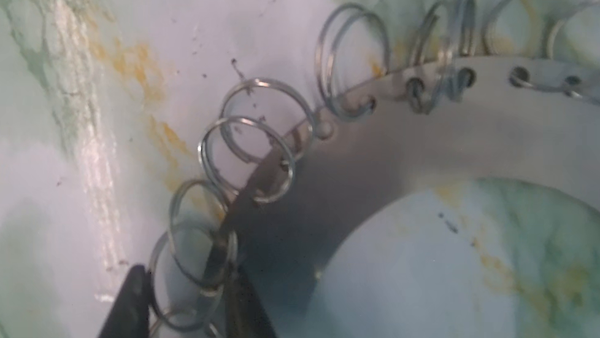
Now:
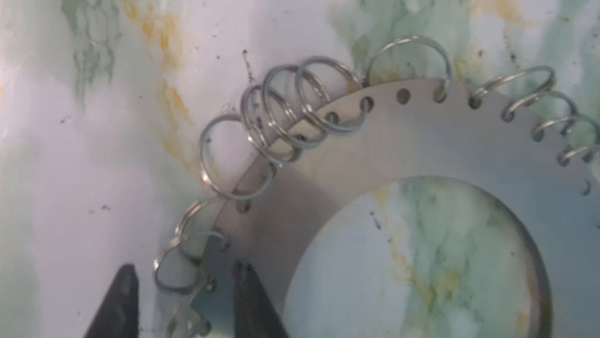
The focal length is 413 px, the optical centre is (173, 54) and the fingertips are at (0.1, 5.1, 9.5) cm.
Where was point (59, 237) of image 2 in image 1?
[84, 300]
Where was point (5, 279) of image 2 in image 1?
out of view
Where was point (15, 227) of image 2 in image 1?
[41, 295]
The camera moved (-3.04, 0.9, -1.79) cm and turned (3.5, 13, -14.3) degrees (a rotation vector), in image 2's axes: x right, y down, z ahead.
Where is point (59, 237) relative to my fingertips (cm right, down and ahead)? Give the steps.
In image 1: (84, 300)
Lens distortion: small
Without the rotation = (84, 300) rotated by (-3.5, -13, 14.3) degrees = (-99, 316)
Disparity in x = -99 - 59 = -158 px
Pixels from centre = -99 - 173 = -272 px
Depth = (focal length · move right - pixels from centre · move ahead) / disparity = (413 · (-3.04) - (-272) · (-1.79)) / (-158) = (-1255.52 - 486.88) / (-158) = -1742.4 / (-158) = 11.0 cm
Right of the camera ≈ -3.1 cm
Down from the camera ≈ 4.6 cm
From the fingertips = (right, down, depth) - fingertips = (-3.1, 4.6, 11.0) - (0.1, 5.1, 9.5) = (-3.2, -0.5, 1.5) cm
Between the fingers? no
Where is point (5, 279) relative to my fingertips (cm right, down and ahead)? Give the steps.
In image 1: out of view, so can't triangulate
Depth ≈ 11.3 cm
Right of the camera ≈ -4.6 cm
Down from the camera ≈ 5.8 cm
From the fingertips = (right, down, depth) - fingertips = (-4.6, 5.8, 11.3) - (0.1, 5.1, 9.5) = (-4.7, 0.7, 1.8) cm
Between the fingers? maybe
